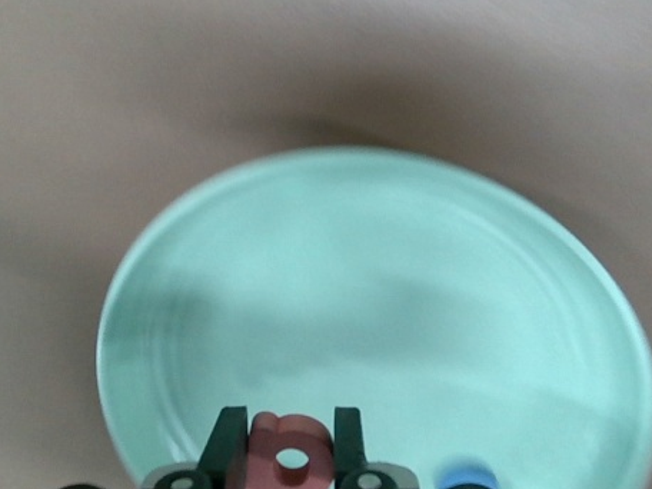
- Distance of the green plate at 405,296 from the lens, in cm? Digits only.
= 20.4
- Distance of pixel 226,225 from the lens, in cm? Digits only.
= 19.5
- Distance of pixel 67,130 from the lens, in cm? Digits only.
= 20.3
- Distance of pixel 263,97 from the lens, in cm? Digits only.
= 18.8
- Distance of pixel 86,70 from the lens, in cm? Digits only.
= 19.4
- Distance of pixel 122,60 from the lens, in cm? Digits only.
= 19.0
